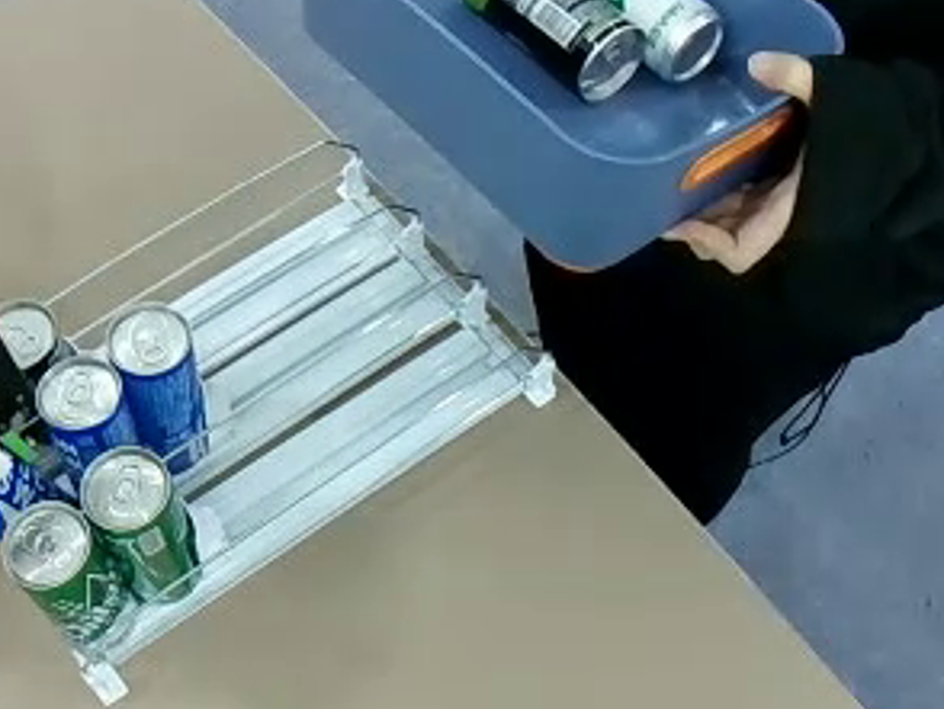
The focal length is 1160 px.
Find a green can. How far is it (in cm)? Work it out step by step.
Location: (136, 511)
Endpoints: (108, 544), (186, 505)
Size in the image = √((186 − 108)² + (544 − 505)²) = 87 px
Physical size ≈ 5.0 cm
Depth = focal length × physical size ÷ size in the image = 1160 × 5.0 ÷ 87 = 66.7 cm
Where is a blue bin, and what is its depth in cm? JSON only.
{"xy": [592, 178], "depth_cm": 51.9}
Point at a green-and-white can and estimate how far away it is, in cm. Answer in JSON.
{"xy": [685, 33], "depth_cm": 58.4}
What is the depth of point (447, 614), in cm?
75.0
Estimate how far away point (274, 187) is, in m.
0.890
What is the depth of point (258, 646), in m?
0.737
